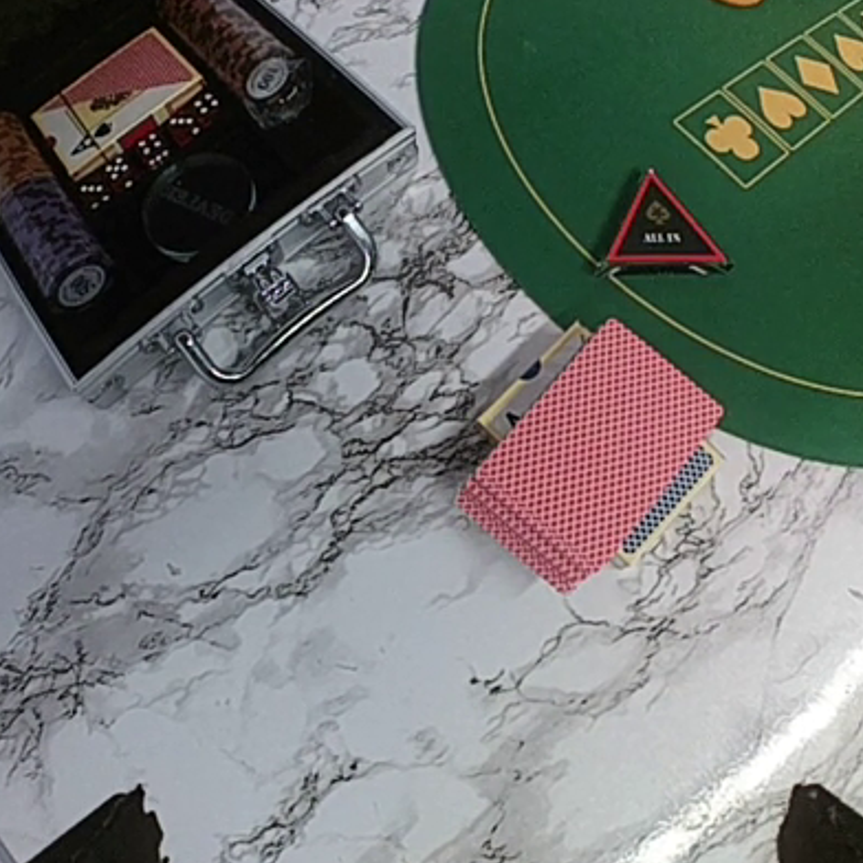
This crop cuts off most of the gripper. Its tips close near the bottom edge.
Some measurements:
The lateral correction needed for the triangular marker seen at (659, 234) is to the right.
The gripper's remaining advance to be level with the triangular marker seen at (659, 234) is 0.297 metres.
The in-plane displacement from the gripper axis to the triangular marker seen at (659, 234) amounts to 0.096 metres to the right and 0.043 metres up.
